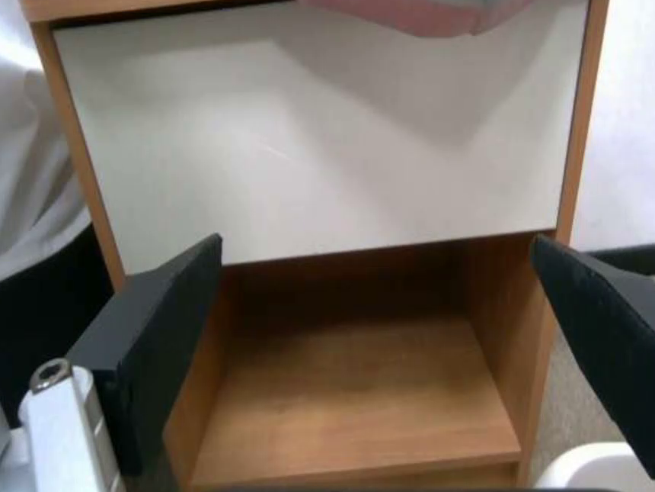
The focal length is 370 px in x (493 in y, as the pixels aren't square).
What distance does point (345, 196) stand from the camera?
0.286 m

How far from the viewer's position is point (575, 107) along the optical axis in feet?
0.856

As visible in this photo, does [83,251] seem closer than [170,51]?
No

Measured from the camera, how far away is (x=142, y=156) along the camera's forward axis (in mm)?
277

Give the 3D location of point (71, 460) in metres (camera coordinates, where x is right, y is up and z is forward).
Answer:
(-0.042, -0.026, 0.063)

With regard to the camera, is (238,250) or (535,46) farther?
(238,250)

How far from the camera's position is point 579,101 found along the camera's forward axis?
0.259m

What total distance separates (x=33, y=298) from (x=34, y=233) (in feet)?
0.128

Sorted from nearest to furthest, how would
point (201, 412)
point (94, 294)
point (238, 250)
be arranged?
point (238, 250)
point (94, 294)
point (201, 412)

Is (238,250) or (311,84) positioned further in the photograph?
(238,250)

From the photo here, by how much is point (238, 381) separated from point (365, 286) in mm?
234

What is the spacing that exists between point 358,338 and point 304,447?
0.504 feet

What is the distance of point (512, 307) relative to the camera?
0.403 metres

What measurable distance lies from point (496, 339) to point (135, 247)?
1.300ft

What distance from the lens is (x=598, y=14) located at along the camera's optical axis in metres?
0.238

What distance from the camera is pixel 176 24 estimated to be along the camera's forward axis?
0.241 m

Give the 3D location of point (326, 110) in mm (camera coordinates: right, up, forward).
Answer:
(-1, 71, 262)

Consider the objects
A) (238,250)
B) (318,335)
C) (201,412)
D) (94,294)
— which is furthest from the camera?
(318,335)

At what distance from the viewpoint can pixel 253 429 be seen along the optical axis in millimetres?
461

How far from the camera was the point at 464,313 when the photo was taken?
0.556 m

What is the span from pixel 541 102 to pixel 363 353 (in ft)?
1.129

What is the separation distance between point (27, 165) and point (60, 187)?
30mm

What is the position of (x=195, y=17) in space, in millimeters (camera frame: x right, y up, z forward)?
(-84, 110, 240)
